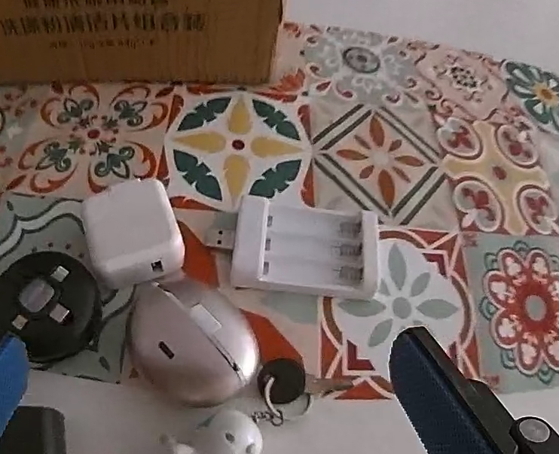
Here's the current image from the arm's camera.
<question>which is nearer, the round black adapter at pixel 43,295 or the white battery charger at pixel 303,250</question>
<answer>the round black adapter</answer>
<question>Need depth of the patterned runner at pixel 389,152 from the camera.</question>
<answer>29.2 centimeters</answer>
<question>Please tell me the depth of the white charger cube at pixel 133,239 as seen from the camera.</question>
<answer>20.4 centimeters</answer>
